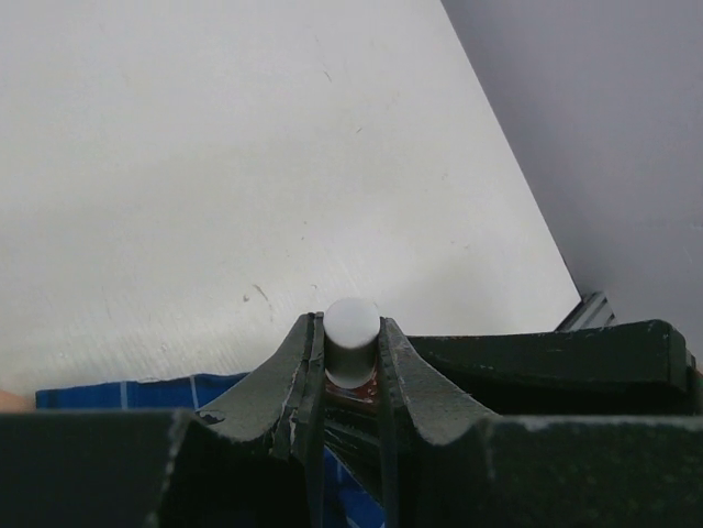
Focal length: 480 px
> Estimate depth: pixel column 54, row 504. In centimeters, please. Answer in a sentence.
That's 3.1 cm.
> How far away from the viewer does pixel column 665, row 367 sit (centimeters)? Tell me briefly.
About 13.1 cm from the camera.
> What distance is there between pixel column 578, row 143 and pixel column 54, row 504 (centimeters)? Tell me briefly.
Somewhere around 78.0 cm.
